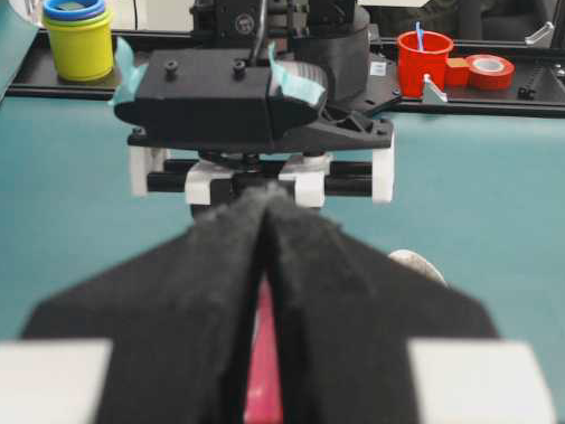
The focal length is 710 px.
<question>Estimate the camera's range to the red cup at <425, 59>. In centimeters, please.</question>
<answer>80.2 centimeters.</answer>
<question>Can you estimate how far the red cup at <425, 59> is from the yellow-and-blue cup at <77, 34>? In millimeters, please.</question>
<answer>395 millimeters.</answer>
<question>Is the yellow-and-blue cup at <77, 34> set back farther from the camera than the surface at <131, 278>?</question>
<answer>Yes.</answer>
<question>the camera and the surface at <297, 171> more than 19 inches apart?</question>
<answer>No.</answer>
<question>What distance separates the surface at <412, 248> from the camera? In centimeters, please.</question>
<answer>58.7 centimeters.</answer>
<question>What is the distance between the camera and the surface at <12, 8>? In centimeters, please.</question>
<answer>82.7 centimeters.</answer>
